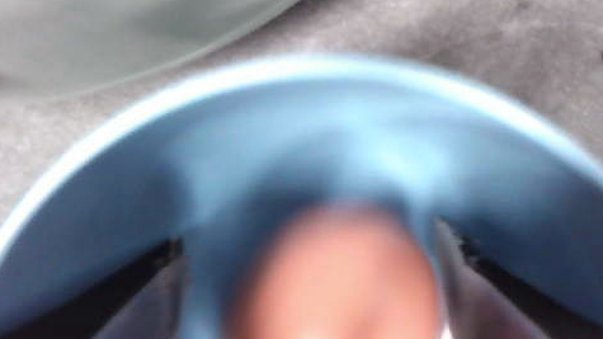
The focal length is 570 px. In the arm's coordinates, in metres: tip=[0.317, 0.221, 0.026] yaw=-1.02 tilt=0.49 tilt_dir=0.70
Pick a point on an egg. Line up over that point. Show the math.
Egg: at (326, 326)
Going straight down, the gripper lands at: (316, 252)
Offset right in the picture ≈ 0.004 m
Offset up in the picture ≈ -0.012 m
Picture right, in the arm's axes = (cos(yaw), sin(yaw)) = (cos(-1.02), sin(-1.02)) = (0.523, -0.852)
Picture up, in the arm's axes = (-sin(yaw), cos(yaw)) = (0.852, 0.523)
Move = offset right * picture right + offset up * picture up = 0.004 * (0.523, -0.852) + (-0.012) * (0.852, 0.523) = (-0.008, -0.010) m
New position = tip + move = (0.317, 0.221) + (-0.008, -0.010) = (0.309, 0.211) m
Distance to move = sqrt((-0.008)^2 + (-0.010)^2) = 0.013 m
Already lined up (within 0.02 m)? 0.013 < 0.02, so yes
